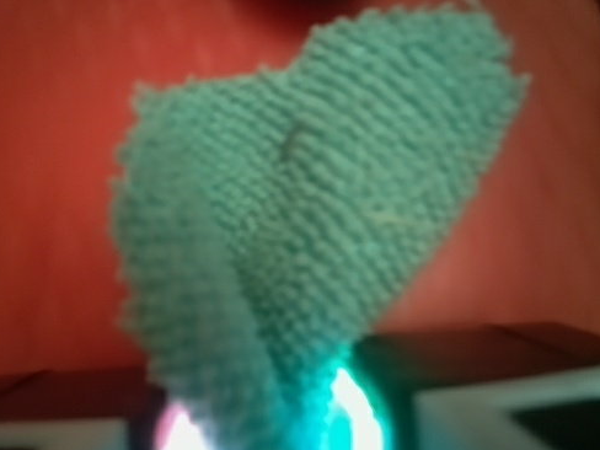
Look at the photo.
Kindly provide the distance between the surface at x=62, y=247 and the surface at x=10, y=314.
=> approx. 0.016 metres
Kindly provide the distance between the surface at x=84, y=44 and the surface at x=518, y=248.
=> approx. 0.088 metres
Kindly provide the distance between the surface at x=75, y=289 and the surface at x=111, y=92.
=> approx. 0.036 metres
